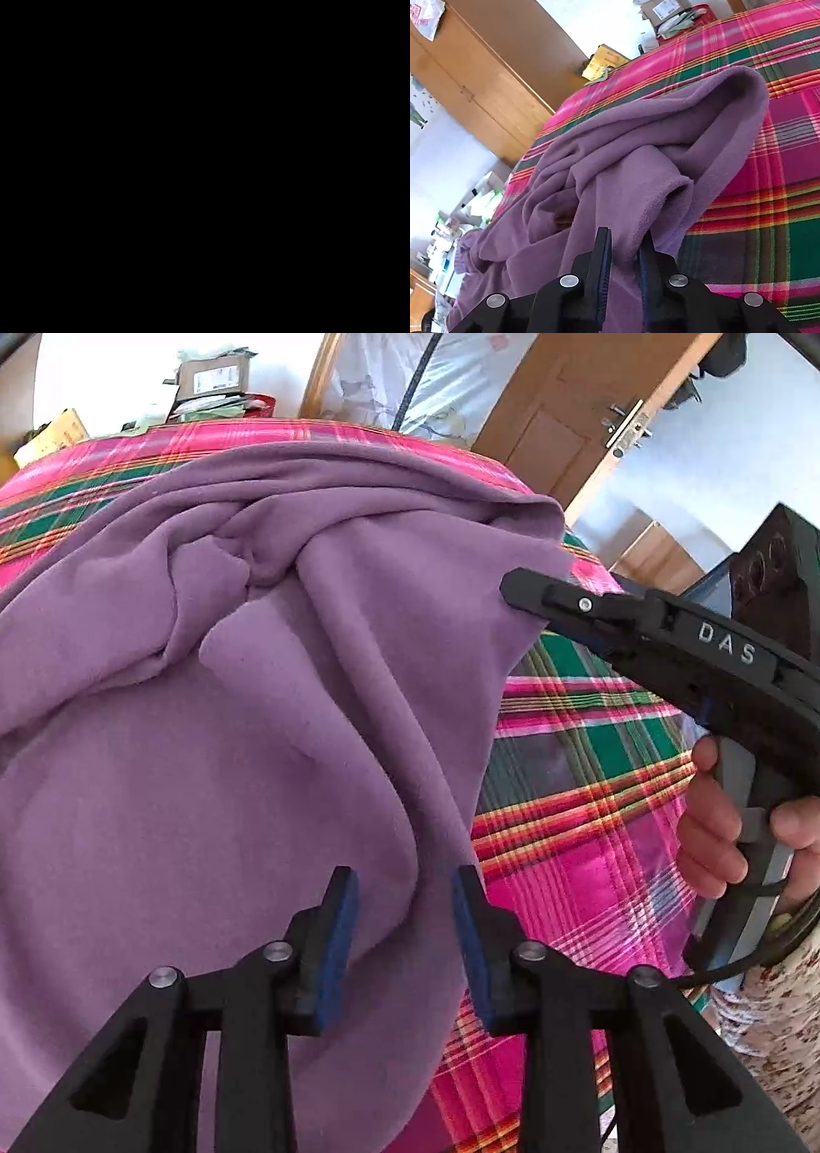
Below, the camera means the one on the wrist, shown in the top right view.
Input: please estimate depth for the purple garment at <618, 152>
Report lengths in centimeters. No need to be exact. Spell it out.
Output: eighteen centimetres
Input: How far off is pixel <567, 5> from whoever took this picture, in centimeters? No need to be exact. Spell it out.
Output: one hundred twenty-three centimetres
Input: Distance of the wooden wardrobe at <469, 58> from the lens, in centimeters? No need to be exact. Spell it out.
Output: one hundred one centimetres
Input: Tell me the distance from the viewpoint to pixel <664, 299>. Report lengths in centimeters. No need to be exact. Spell it out.
Output: seven centimetres
Input: What distance is pixel <712, 252> from the camera at, in centimeters? No need to be exact. Spell it out.
Output: fourteen centimetres
Input: which of pixel <591, 153> and pixel <722, 282> does the camera see from farther away
Output: pixel <591, 153>
Input: Does pixel <634, 235> lie beyond 20 centimetres of the camera?
Output: no
Input: For this image, determine the depth of pixel <502, 143>. Report lengths in centimeters. No need to be exact. Spell it out.
Output: one hundred fifty-five centimetres
